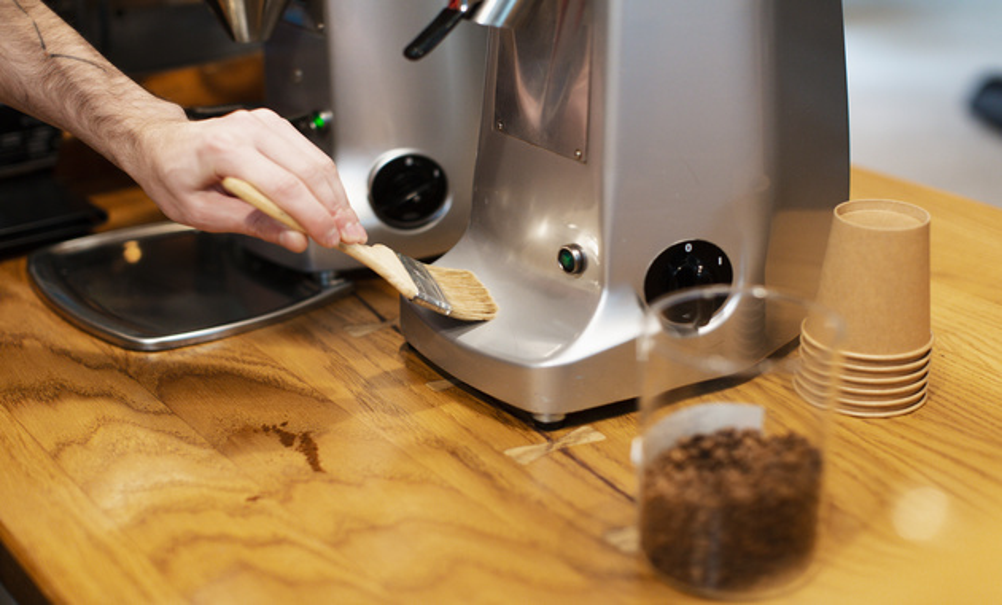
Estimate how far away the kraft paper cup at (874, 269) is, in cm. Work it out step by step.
Opposite edges: (874, 199), (874, 355)
Actual size ~ 9.6 cm
Size in the image = 355 - 199 = 156 px
Focal length ~ 1030 px
Depth = focal length * actual size / size in the image = 1030 * 9.6 / 156 = 63.4 cm
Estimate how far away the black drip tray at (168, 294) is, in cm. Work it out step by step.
Opposite edges: (84, 328), (351, 281)
Actual size ~ 22.8 cm
Size in the image = sqrt((351 - 84)**2 + (328 - 281)**2) = 271 px
Depth = focal length * actual size / size in the image = 1030 * 22.8 / 271 = 86.7 cm
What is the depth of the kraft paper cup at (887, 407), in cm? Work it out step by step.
Opposite edges: (836, 409), (924, 404)
Actual size ~ 5.7 cm
Size in the image = sqrt((924 - 836)**2 + (409 - 404)**2) = 88 px
Depth = focal length * actual size / size in the image = 1030 * 5.7 / 88 = 66.7 cm
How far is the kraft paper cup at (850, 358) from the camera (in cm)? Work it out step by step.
Opposite edges: (799, 345), (929, 359)
Actual size ~ 8.3 cm
Size in the image = sqrt((929 - 799)**2 + (359 - 345)**2) = 131 px
Depth = focal length * actual size / size in the image = 1030 * 8.3 / 131 = 65.3 cm
